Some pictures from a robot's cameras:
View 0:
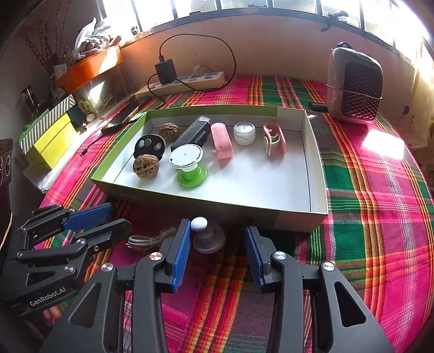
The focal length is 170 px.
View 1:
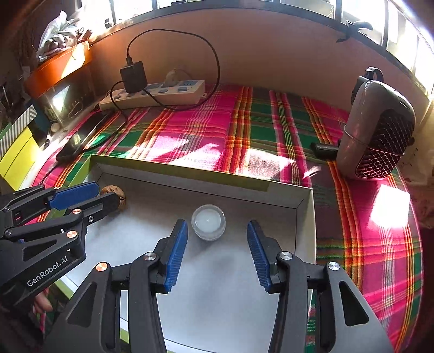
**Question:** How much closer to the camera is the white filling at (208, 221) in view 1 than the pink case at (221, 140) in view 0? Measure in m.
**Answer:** 0.052 m.

